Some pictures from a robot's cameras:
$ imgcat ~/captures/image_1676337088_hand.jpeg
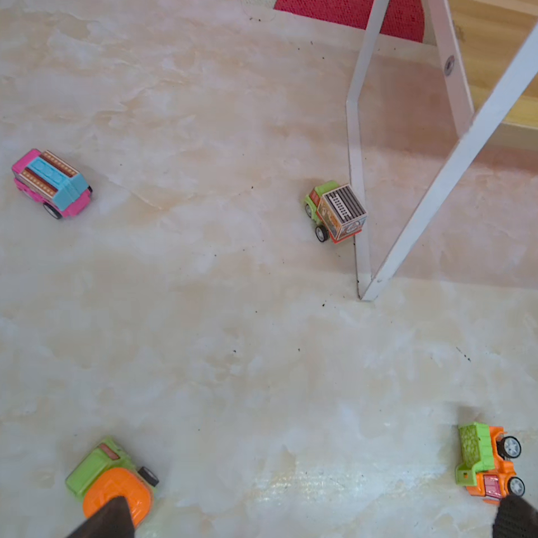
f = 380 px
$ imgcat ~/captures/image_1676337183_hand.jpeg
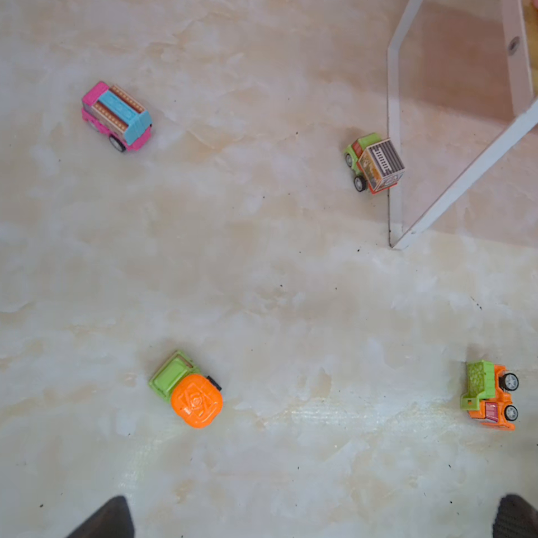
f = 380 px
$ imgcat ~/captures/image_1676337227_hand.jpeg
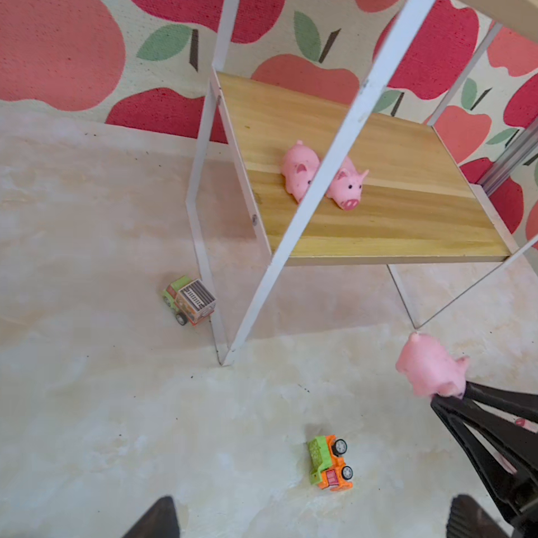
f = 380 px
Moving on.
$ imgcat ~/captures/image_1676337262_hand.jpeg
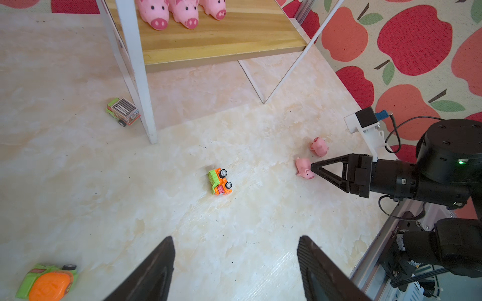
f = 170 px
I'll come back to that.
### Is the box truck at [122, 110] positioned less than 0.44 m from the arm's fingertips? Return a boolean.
True

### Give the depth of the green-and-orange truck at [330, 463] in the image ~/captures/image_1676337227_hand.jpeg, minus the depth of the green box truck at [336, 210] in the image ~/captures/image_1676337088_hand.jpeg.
0.069 m.

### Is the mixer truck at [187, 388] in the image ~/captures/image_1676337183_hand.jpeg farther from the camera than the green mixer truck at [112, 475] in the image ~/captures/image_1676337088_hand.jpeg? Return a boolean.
True

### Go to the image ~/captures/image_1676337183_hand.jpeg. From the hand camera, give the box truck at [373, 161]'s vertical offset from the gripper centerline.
Up: 0.043 m.

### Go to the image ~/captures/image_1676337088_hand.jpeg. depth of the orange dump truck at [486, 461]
0.241 m.

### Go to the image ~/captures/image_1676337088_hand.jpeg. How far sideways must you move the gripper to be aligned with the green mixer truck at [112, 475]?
Left: 0.101 m.

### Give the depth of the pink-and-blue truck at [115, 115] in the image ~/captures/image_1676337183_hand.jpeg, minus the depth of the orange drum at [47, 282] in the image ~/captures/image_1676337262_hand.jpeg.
0.084 m.

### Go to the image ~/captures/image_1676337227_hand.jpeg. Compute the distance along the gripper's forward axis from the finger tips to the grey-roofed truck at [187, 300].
0.258 m.

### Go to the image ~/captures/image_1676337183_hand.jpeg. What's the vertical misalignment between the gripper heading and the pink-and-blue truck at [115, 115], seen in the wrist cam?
Up: 0.076 m.

